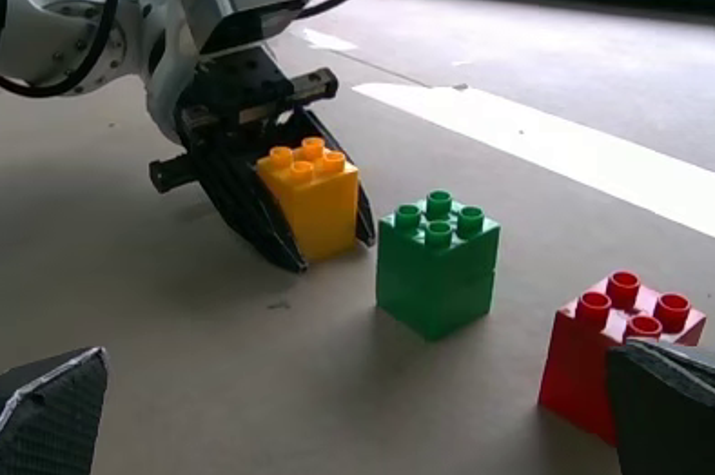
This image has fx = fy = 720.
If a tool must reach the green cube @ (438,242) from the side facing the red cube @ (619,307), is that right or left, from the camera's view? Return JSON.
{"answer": "right"}
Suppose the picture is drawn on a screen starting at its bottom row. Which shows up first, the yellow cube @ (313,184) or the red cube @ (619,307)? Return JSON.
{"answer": "the red cube"}
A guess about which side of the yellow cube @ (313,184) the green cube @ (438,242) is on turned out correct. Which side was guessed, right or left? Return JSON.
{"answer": "right"}
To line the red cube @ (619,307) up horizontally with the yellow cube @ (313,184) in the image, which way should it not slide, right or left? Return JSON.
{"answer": "right"}
